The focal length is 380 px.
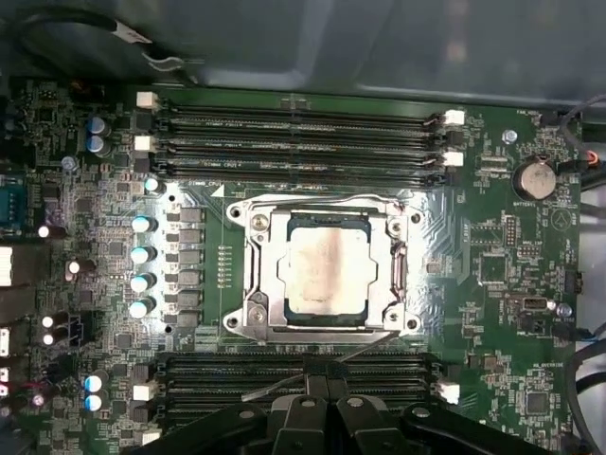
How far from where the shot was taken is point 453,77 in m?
0.177

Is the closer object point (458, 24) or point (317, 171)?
point (458, 24)

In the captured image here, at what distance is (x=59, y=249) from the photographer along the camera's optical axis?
0.186 m

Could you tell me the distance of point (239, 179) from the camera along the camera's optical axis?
0.193 metres

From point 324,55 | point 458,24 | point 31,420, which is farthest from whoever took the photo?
point 31,420

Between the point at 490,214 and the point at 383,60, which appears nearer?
the point at 383,60

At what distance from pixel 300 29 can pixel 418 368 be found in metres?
0.173

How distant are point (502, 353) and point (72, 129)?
0.257 meters

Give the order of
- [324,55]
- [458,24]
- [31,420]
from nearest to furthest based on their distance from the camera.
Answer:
1. [458,24]
2. [324,55]
3. [31,420]

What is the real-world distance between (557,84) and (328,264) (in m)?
0.143

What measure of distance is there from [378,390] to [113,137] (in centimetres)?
18.9

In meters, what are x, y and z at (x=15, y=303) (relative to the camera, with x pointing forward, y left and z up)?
(0.170, 0.131, -0.033)

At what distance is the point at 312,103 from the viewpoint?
0.643ft

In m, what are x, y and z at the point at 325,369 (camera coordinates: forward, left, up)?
(0.149, -0.009, -0.054)

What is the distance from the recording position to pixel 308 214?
19.3 centimetres

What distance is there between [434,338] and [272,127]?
0.467ft

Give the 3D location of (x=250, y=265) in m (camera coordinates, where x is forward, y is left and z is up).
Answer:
(0.191, 0.026, -0.017)

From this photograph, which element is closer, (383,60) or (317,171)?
(383,60)

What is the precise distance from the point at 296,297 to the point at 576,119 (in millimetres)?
177

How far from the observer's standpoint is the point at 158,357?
18.6cm

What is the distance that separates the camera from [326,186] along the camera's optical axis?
0.196m

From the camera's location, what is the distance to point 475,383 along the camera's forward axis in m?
0.206

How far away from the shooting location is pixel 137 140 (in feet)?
0.564
